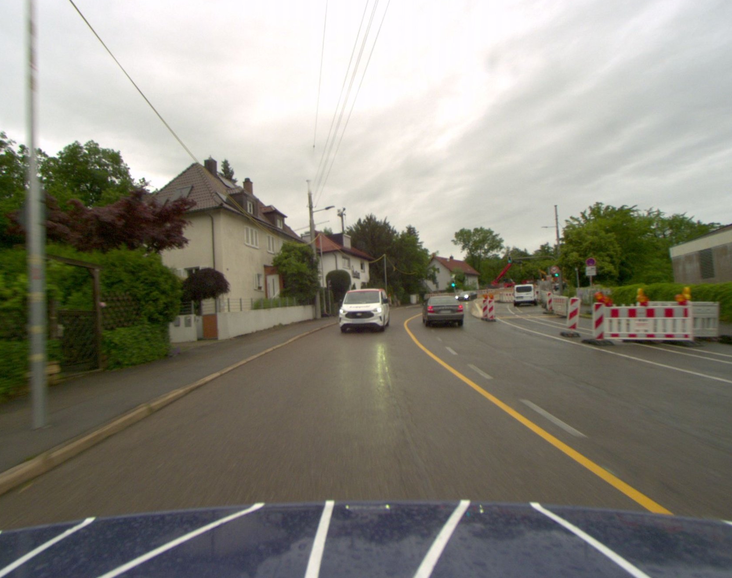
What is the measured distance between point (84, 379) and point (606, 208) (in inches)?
2679

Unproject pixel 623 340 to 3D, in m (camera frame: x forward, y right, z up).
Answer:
(11.74, 7.01, -1.44)

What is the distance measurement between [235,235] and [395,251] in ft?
111

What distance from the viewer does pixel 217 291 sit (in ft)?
64.3

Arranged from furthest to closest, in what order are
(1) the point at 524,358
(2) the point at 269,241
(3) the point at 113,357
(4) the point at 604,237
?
(4) the point at 604,237 > (2) the point at 269,241 > (1) the point at 524,358 > (3) the point at 113,357

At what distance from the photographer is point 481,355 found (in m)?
10.8

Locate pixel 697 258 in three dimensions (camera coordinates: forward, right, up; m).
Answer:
(32.13, 24.22, 2.19)

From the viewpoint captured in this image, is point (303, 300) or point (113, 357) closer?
point (113, 357)

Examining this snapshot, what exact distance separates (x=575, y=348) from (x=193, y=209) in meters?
20.4

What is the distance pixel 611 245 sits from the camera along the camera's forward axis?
153 ft

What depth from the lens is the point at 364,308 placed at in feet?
60.4

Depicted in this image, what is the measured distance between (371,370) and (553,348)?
5.76 metres

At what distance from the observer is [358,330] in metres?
18.6

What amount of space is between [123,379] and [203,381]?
6.51 ft

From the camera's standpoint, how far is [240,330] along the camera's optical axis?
16.4 meters

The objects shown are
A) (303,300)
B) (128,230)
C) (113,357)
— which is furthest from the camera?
(303,300)

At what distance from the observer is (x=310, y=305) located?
27.1 meters

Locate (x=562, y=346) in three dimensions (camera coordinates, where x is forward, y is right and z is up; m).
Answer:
(12.01, 5.52, -1.67)

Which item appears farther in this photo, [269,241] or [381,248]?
[381,248]

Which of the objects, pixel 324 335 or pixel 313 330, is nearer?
pixel 324 335

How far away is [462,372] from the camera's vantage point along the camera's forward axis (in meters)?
8.57

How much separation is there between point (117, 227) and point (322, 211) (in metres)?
14.3

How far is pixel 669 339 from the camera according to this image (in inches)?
449
